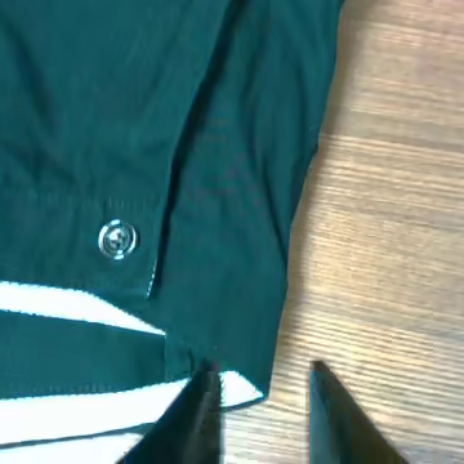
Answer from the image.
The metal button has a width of 1.4 centimeters.
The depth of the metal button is 16.1 centimeters.
